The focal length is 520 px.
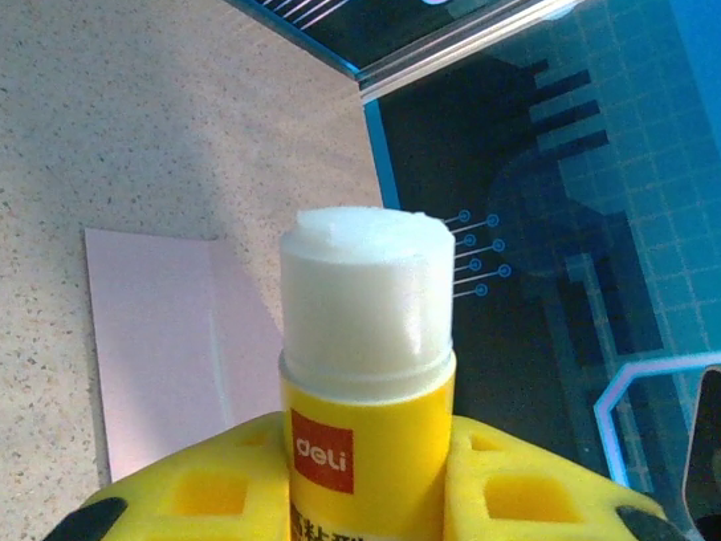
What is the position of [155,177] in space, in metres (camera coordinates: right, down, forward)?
(-0.165, -0.075, 0.412)

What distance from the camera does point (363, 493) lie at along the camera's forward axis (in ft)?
0.223

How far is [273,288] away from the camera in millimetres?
501

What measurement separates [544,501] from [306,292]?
44 millimetres

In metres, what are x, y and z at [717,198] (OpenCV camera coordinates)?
(0.415, -0.084, 0.592)

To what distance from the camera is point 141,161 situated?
0.404 meters

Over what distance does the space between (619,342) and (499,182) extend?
0.266 m

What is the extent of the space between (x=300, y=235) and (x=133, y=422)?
0.335 m

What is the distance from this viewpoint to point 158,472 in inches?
2.84

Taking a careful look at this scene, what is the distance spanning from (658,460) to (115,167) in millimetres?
662

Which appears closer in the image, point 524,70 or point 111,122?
point 111,122

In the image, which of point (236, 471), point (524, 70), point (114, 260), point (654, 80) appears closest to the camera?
point (236, 471)

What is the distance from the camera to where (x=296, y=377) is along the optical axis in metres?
0.068

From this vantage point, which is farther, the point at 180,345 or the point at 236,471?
the point at 180,345

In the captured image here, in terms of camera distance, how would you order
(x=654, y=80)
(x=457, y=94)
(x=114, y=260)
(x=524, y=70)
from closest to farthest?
1. (x=114, y=260)
2. (x=654, y=80)
3. (x=524, y=70)
4. (x=457, y=94)

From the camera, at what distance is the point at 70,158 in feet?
1.163

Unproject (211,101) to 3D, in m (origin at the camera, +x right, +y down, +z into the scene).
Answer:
(-0.143, -0.162, 0.489)

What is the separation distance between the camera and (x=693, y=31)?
1.986 ft

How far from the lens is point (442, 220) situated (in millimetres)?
777

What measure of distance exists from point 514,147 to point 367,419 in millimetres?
717

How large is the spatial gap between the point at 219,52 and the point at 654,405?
637 millimetres

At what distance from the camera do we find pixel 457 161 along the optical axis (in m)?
0.768

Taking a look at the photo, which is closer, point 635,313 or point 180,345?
point 180,345
